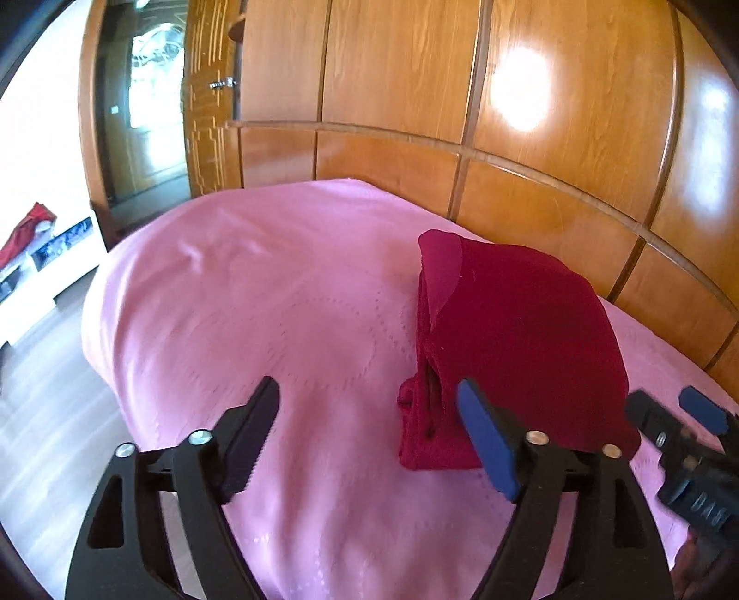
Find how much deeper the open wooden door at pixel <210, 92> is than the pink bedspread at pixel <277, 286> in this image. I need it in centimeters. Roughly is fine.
81 cm
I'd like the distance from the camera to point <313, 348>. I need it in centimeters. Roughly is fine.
24 cm
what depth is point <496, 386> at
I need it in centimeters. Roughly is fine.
16 cm
